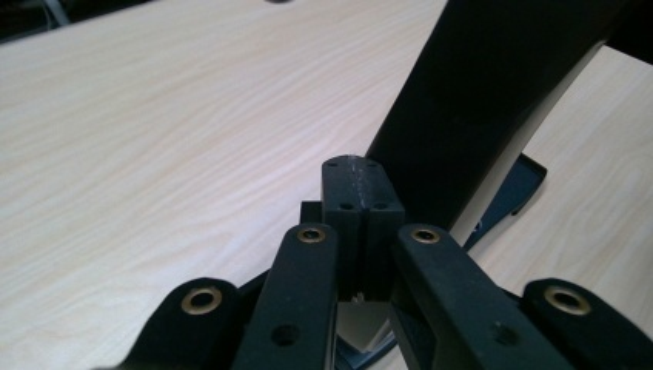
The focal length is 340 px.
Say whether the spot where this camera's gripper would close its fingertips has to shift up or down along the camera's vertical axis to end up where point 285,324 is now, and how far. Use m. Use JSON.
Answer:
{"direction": "down", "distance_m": 0.020}

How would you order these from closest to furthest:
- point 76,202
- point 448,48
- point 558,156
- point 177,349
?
point 177,349, point 448,48, point 76,202, point 558,156

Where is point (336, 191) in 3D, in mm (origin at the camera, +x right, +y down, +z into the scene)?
(3, 2, 95)

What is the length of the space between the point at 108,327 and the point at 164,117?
186 mm

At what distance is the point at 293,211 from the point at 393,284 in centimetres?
17.7

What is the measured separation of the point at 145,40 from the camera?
385 millimetres

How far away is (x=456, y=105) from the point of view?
0.092m

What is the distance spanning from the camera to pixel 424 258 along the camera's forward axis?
6.9 cm

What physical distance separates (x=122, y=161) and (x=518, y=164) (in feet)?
1.077

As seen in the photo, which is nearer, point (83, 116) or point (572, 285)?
point (572, 285)

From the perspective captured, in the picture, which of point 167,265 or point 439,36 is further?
point 167,265

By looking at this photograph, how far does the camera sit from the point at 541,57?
79 mm

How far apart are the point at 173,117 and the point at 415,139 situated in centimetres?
27.4

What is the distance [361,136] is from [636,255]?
0.230 metres

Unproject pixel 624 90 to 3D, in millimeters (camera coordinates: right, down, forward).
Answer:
(329, -105, 366)

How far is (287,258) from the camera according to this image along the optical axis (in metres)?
0.069

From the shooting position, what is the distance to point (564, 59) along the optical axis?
0.077 meters

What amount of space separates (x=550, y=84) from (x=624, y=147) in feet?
1.072

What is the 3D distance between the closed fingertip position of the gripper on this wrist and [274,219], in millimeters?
151

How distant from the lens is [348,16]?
43.7 centimetres

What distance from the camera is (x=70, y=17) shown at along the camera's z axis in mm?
1490

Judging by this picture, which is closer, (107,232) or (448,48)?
(448,48)

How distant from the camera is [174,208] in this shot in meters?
0.254

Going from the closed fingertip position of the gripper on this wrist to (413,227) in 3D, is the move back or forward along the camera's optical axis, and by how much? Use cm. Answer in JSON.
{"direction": "back", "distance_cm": 3.0}

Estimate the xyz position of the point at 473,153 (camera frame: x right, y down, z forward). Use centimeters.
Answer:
(4.1, -0.9, 9.3)

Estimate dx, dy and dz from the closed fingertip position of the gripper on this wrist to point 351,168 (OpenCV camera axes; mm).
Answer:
(-1, -8, 4)

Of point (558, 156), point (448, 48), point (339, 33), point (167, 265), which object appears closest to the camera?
point (448, 48)
